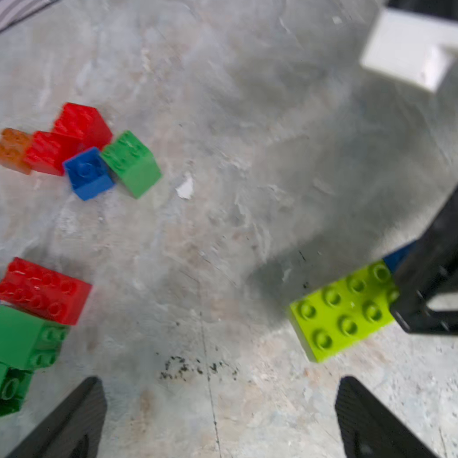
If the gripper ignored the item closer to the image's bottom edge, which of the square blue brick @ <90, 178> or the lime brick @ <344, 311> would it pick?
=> the square blue brick
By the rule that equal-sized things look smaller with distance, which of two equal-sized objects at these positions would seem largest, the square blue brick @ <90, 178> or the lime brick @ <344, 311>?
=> the lime brick
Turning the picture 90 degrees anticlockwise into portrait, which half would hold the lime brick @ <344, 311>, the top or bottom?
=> top
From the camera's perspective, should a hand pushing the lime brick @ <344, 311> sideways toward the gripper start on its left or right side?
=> right
